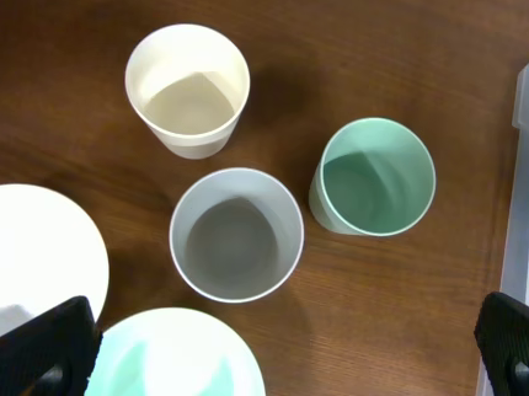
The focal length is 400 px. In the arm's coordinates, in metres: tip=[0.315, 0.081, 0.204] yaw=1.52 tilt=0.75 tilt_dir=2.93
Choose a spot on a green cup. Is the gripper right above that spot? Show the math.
Green cup: pixel (373, 182)
Going straight down, the gripper lands at: (252, 302)
Gap right in the picture: about 0.099 m
Gap up in the picture: about 0.093 m
Picture right, in the arm's axes = (cos(yaw), sin(yaw)) = (cos(1.52), sin(1.52)) = (0.051, 0.999)
Picture up, in the arm's axes = (-sin(yaw), cos(yaw)) = (-0.999, 0.051)
Move = gap right * picture right + gap up * picture up = 0.099 * (0.051, 0.999) + 0.093 * (-0.999, 0.051) = (-0.088, 0.104) m
Goal = tip + move = (0.315, 0.081) + (-0.088, 0.104) = (0.227, 0.185) m
Distance to move = sqrt((-0.088)^2 + 0.104^2) = 0.136 m
Lined up (within 0.02 m)? 0.136 >= 0.02, so no
